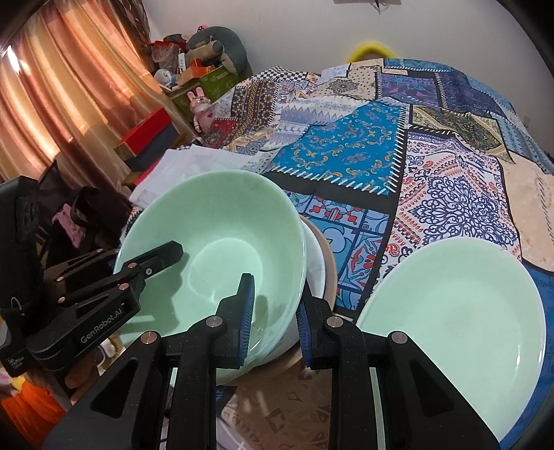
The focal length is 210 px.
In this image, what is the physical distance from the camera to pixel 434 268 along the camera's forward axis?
126 millimetres

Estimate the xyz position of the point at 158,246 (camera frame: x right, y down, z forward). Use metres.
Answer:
(-0.092, 0.013, 0.158)

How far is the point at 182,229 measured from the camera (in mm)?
168

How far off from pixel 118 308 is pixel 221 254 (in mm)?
90

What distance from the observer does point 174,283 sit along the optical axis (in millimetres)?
158

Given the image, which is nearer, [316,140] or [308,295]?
[308,295]

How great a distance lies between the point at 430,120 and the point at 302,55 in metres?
1.299

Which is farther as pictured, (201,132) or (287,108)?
(201,132)

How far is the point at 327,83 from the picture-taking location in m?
0.568

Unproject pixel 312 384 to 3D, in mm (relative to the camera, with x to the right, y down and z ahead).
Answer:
(31, 115, 127)

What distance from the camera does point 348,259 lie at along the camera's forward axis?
0.189 m

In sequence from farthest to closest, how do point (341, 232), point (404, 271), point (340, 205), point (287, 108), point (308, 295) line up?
point (287, 108) > point (340, 205) > point (341, 232) > point (404, 271) > point (308, 295)

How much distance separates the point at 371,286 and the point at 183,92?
1.587 m

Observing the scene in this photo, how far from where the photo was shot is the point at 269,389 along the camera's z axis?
0.134 meters

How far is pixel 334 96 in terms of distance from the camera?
449 mm

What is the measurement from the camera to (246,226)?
15.8cm

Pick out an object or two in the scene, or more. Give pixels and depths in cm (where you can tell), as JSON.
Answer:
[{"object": "white bowl", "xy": [316, 257]}, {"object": "quilt", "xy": [346, 155], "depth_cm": 27.9}]

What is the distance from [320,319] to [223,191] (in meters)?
0.115
